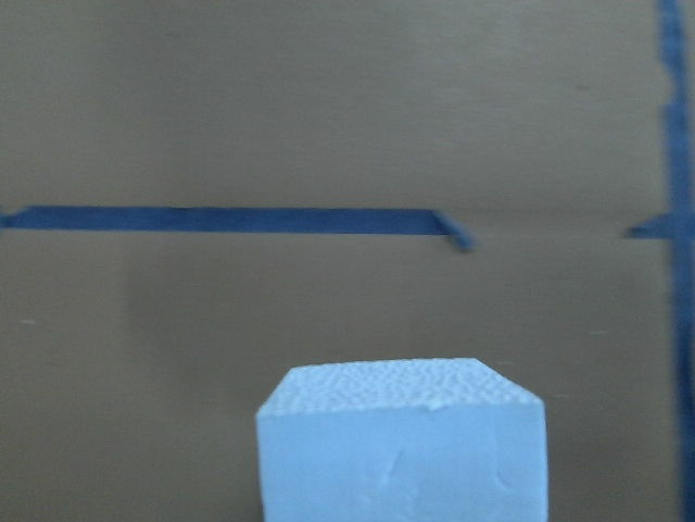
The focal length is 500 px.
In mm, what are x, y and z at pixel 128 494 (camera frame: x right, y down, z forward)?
(-86, 92, 196)

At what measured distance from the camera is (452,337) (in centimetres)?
18.9

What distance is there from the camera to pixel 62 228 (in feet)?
0.67

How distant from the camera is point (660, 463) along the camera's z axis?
0.18 m

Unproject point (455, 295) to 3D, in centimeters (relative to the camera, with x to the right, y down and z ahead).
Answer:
(4.0, 1.4, 19.0)

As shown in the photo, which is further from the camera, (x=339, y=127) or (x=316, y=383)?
(x=339, y=127)

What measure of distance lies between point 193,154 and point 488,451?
158 mm

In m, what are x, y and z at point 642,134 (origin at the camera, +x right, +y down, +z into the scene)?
(0.110, -0.047, 0.187)

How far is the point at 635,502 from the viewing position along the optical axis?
18.1 centimetres

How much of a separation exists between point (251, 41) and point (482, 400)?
16.0 cm

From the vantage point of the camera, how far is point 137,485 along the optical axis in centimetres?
19.6

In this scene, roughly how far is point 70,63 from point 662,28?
0.23 m

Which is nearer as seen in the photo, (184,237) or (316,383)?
(316,383)

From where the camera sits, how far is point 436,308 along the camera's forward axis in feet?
0.62

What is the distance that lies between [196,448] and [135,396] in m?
0.03

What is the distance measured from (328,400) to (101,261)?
0.464 feet

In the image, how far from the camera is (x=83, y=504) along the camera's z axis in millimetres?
197

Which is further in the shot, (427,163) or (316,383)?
(427,163)

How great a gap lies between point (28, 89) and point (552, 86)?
211mm

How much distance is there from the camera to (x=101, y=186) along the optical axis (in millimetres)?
203

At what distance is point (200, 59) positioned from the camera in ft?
0.66
